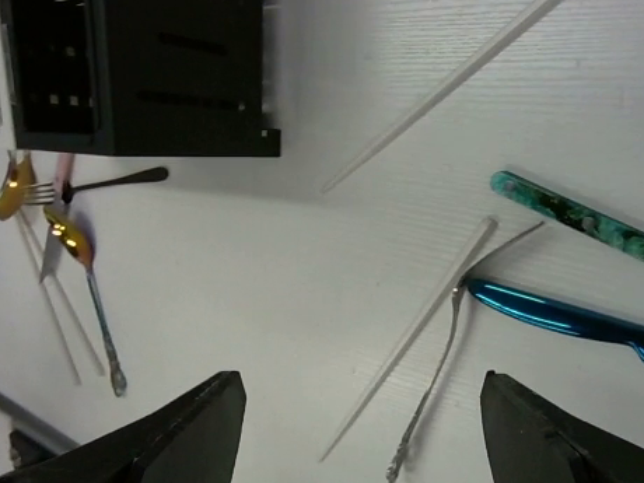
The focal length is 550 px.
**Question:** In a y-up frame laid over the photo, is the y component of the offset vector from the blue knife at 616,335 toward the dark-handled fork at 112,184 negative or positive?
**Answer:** positive

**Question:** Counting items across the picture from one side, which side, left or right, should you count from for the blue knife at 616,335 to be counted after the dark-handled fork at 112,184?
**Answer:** left

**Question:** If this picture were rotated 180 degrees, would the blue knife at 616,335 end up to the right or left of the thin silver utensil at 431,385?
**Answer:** left

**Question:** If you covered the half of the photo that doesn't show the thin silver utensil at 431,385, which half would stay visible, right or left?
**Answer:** right

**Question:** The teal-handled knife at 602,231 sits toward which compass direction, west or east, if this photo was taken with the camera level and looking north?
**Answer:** east

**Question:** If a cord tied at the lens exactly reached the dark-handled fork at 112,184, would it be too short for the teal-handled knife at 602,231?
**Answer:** no

